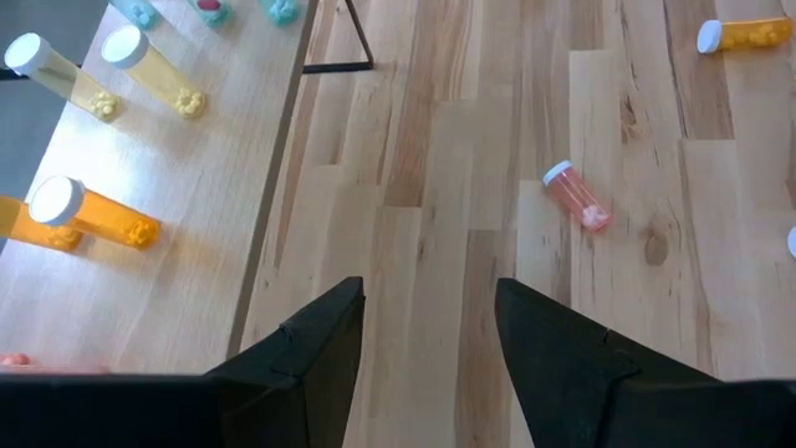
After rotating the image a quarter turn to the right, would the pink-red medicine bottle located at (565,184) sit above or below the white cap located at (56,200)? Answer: below
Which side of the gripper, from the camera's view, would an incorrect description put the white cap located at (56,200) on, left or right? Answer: right
